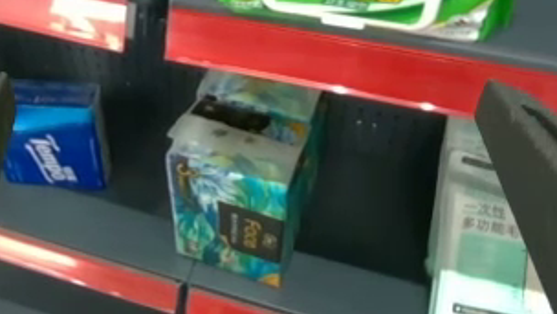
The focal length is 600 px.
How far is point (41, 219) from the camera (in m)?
0.869
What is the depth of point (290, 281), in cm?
76.7
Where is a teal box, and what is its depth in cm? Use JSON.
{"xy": [239, 173], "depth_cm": 64.6}
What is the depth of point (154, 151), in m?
0.930
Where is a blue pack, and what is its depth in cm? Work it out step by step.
Pixel: (55, 153)
Opposite edges: (55, 185), (61, 82)
Apparent size = √((61 - 55)² + (185 - 82)²) = 103 px
Real size ≈ 15.6 cm
Distance = focal length · real size / apparent size = 600 · 15.6 / 103 = 90.9 cm
